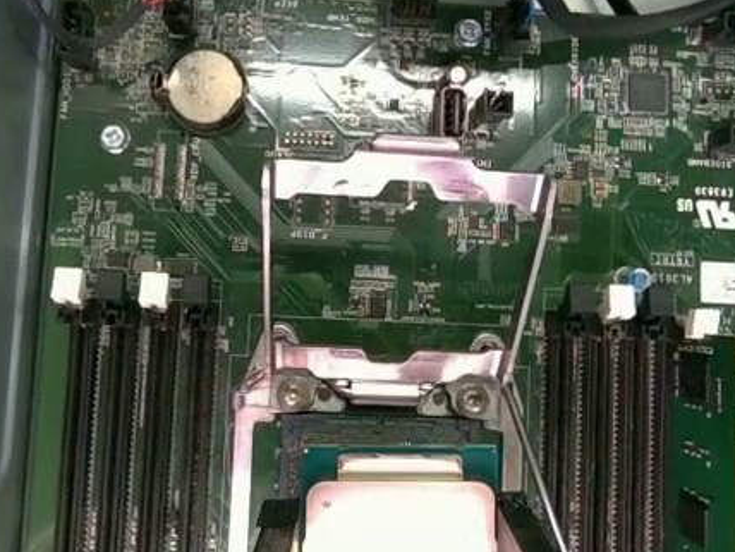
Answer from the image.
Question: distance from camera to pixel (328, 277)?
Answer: Roughly 183 millimetres from the viewpoint.

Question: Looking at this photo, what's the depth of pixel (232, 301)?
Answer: The depth is 180 millimetres.

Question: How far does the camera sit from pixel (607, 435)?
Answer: The depth is 182 millimetres.

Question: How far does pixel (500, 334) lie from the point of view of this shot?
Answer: About 185 millimetres from the camera.

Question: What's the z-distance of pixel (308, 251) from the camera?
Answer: Its depth is about 182 millimetres.

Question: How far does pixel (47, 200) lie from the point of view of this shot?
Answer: It's about 179 millimetres away.

